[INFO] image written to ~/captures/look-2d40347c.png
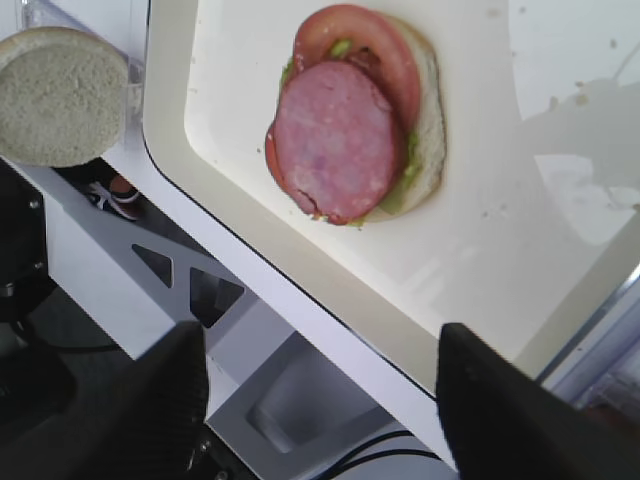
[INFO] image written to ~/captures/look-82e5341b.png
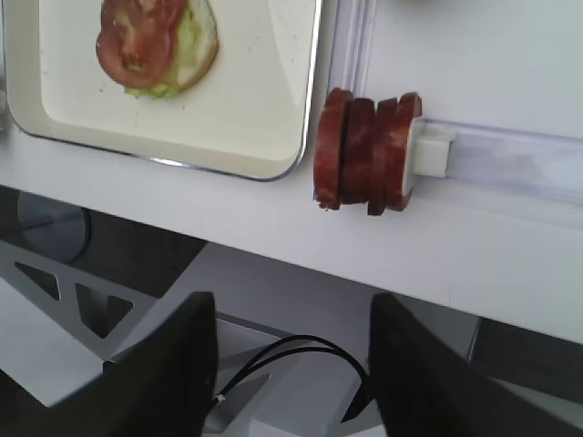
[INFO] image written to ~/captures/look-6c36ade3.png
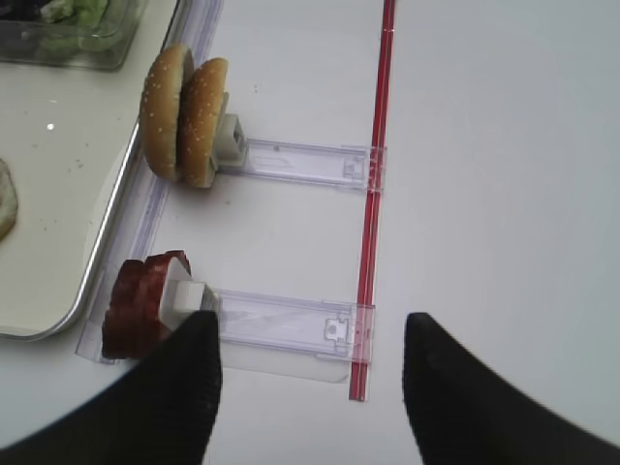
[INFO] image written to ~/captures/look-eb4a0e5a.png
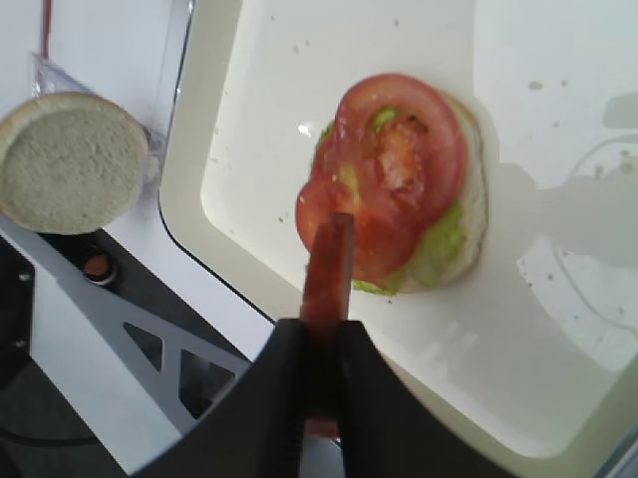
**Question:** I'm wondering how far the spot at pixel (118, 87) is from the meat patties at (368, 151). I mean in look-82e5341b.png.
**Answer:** 21.3 cm

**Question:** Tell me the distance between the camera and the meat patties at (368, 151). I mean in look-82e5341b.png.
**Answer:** 22.3 cm

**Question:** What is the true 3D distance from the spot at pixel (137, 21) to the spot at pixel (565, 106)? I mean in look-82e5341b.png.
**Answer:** 25.9 cm

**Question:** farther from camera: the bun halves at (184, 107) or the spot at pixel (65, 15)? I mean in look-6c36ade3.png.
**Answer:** the spot at pixel (65, 15)

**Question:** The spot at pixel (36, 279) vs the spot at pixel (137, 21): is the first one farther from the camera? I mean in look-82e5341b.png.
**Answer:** yes

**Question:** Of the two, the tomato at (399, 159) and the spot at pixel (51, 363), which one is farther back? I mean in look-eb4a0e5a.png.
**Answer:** the spot at pixel (51, 363)

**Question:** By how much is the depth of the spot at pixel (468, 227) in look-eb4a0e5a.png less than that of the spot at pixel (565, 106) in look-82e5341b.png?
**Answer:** 4.1 cm

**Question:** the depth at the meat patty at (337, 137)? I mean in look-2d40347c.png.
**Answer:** 19.2 cm

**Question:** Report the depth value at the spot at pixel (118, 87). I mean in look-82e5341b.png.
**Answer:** 33.7 cm

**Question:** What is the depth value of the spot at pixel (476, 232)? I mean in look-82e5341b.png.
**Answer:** 26.4 cm

